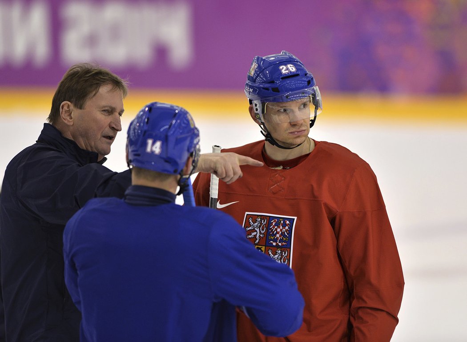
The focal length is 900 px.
Does the hockey stick shaft located at (214, 183) measure less than 0.05 metres from side to side?

yes

From this photo, how wide is the jacket sleeve located at (253, 280)? Answer in meters.

approximately 0.16 metres

I'd like the distance from the camera to the jacket sleeve located at (253, 280). Answer in meters.

approximately 2.33 metres

i need the depth for the helmet chin strap located at (274, 141)
Answer in meters.

approximately 3.15 metres

Estimate the distance from the camera to the face shield located at (290, 106). Answer in meters.

approximately 3.09 metres

